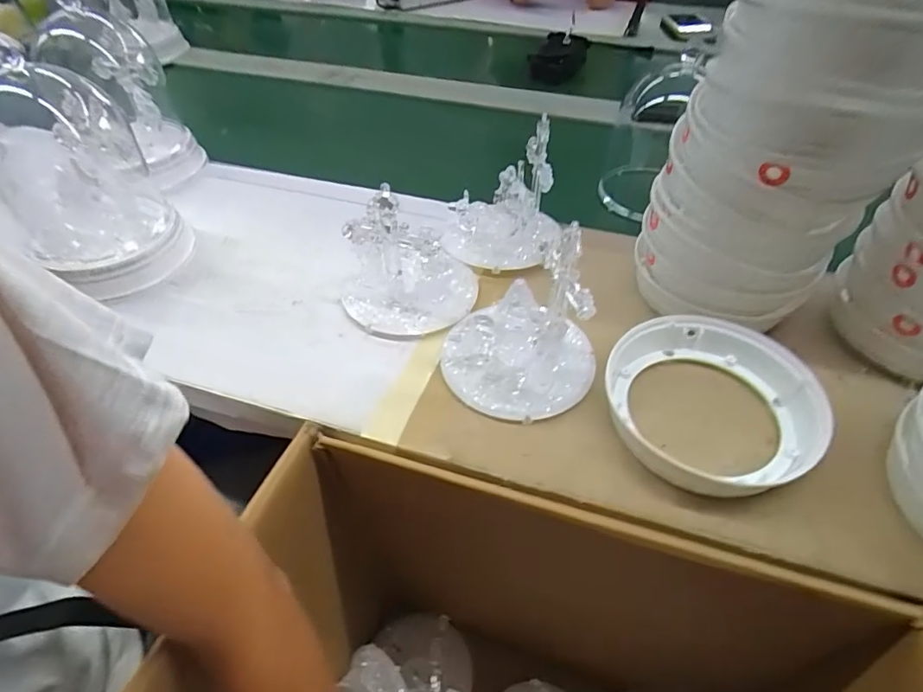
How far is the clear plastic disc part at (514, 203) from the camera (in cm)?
54.6
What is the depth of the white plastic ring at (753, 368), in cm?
40.6
